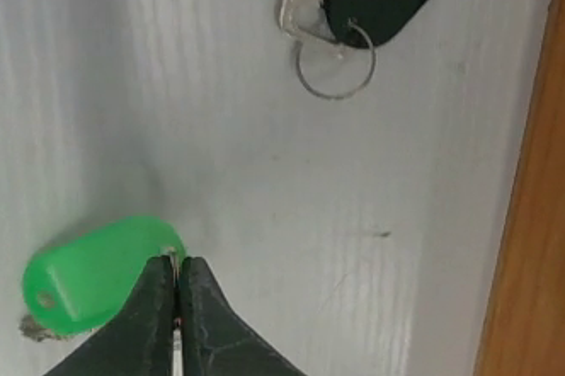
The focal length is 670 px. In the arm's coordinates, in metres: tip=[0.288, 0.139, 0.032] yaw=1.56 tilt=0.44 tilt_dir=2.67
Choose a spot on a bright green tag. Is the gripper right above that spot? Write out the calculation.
Bright green tag: at (79, 281)
Spot straight below the gripper: (163, 225)
Error right in the image ~ -0.022 m
Error up in the image ~ -0.010 m
Image right, in the arm's axes = (cos(yaw), sin(yaw)) = (cos(1.56), sin(1.56)) = (0.011, 1.000)
Image up, in the arm's axes = (-sin(yaw), cos(yaw)) = (-1.000, 0.011)
Move = error right * image right + error up * image up = -0.022 * (0.011, 1.000) + (-0.010) * (-1.000, 0.011) = (0.010, -0.022) m
Goal = tip + move = (0.288, 0.139) + (0.010, -0.022) = (0.298, 0.117) m
Length of the move = sqrt(0.010**2 + (-0.022)**2) = 0.024 m
Lined up (within 0.02 m)? 0.024 >= 0.02, so no
